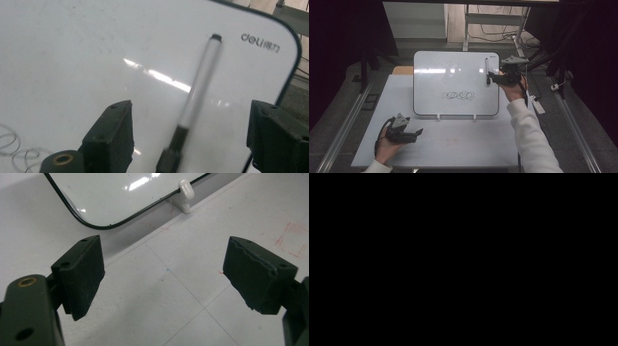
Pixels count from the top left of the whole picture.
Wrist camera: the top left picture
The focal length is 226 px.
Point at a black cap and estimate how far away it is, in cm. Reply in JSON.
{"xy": [168, 165], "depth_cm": 17.1}
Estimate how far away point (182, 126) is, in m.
0.177
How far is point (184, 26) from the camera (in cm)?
18.8
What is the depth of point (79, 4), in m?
0.221
